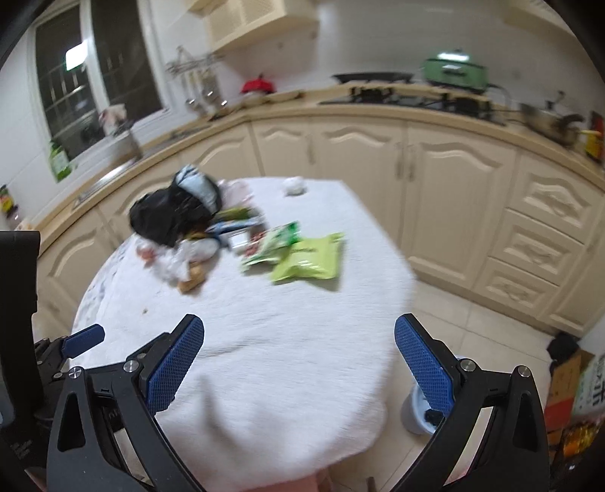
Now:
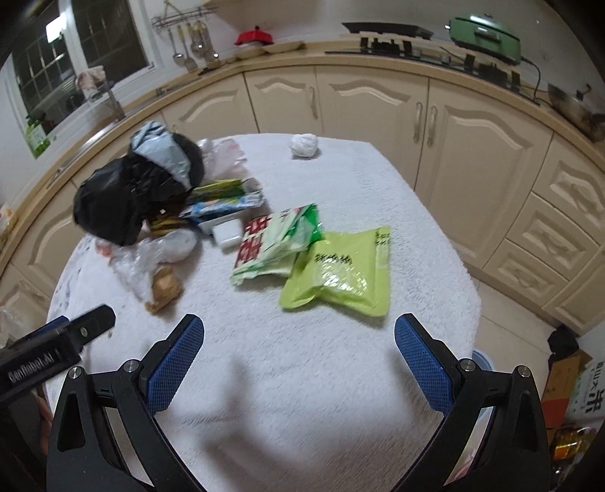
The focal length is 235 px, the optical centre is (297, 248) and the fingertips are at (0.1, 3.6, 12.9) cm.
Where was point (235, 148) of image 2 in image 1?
[244, 188]
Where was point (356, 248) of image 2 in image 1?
[318, 245]
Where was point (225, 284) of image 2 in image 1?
[236, 272]
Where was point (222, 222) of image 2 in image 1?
[235, 234]
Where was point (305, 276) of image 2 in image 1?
[287, 262]
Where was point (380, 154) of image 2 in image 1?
[347, 189]
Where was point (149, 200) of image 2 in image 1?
[187, 217]
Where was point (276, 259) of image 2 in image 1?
[269, 251]
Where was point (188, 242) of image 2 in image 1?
[212, 247]
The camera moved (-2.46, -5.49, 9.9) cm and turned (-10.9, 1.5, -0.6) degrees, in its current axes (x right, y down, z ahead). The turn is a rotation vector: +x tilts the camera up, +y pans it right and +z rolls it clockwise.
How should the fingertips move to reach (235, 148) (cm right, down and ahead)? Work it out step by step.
Match in image 1: (244, 188)
Lens distortion: too large to triangulate
Depth by eye ≈ 25.6 cm
Right of the camera ≈ -7.4 cm
Down from the camera ≈ -12.1 cm
From the fingertips = (right, down, depth) - fingertips = (-7.4, -12.1, 25.6) - (0.1, 3.6, 12.9) = (-7.5, -15.7, 12.7) cm
Would the fingertips close on that exact spot? no
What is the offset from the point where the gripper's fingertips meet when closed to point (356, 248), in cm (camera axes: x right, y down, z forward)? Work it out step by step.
Match in image 1: (318, 245)
Lens distortion: small
Corrected for the turn = (318, 245) rotated by (10.9, -1.5, 0.6) degrees = (312, 200)
Disparity in y = 200 - 248 = -48 px
Pixels from centre = 200 - 248 = -48 px
Depth = (focal length * move down - pixels from centre * move ahead) / disparity = (235 * (-5.49) - (-48) * 9.9) / (-48) = (-1290.15 - (-475.2)) / (-48) = -814.95 / (-48) = 17.0 cm
Right of the camera = (x - centre x) * depth / focal length = (356 - 297) * 17.0 / 235 = 4.3 cm
Down from the camera = (y - centre y) * depth / focal length = (248 - 248) * 17.0 / 235 = 0.0 cm
From the fingertips = (right, down, depth) - fingertips = (4.3, 0.0, 17.0) - (0.1, 3.6, 12.9) = (4.2, -3.6, 4.1) cm
Would the fingertips close on that exact spot? no
